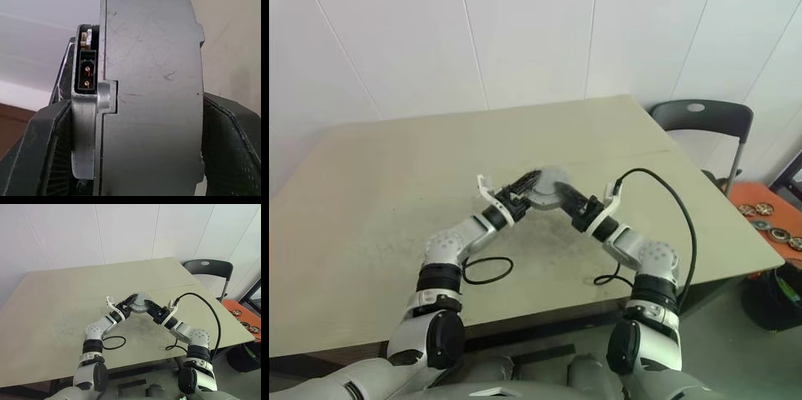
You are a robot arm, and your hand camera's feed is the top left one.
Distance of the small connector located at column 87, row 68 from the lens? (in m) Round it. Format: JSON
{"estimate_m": 0.10}
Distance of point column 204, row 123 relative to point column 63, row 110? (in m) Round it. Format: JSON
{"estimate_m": 0.04}
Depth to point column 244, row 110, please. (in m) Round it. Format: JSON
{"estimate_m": 0.08}
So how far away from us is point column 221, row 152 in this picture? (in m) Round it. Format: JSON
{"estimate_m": 0.08}
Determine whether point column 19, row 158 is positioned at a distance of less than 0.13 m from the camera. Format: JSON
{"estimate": true}
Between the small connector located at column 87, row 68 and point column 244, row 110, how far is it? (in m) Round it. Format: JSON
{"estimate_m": 0.05}
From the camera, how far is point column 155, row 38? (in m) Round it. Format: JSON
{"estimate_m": 0.09}
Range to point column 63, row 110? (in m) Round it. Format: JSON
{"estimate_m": 0.09}
